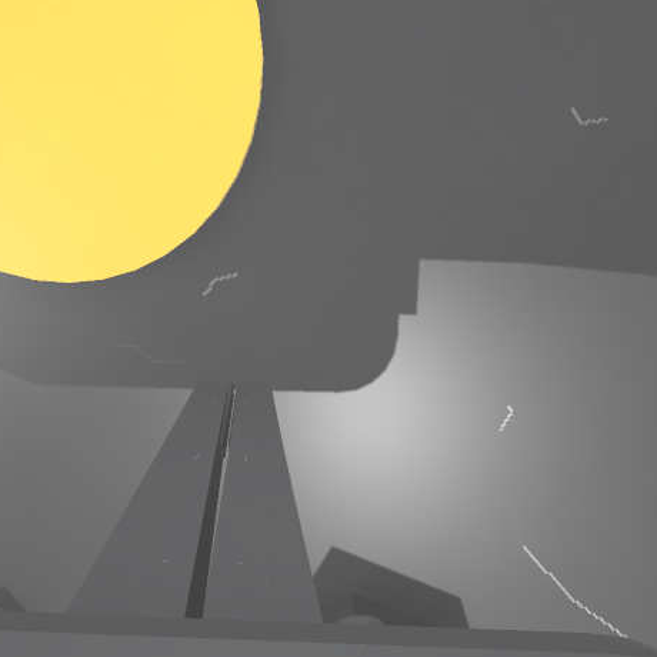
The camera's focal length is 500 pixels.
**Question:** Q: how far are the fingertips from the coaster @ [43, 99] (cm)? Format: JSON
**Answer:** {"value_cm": 6.9}

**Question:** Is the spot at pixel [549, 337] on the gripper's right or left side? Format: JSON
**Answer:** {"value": "right"}

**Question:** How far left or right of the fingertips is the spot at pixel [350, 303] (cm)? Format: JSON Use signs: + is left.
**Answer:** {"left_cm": -2.4}

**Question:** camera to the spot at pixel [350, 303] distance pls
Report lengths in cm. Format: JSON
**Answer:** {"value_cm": 11.5}

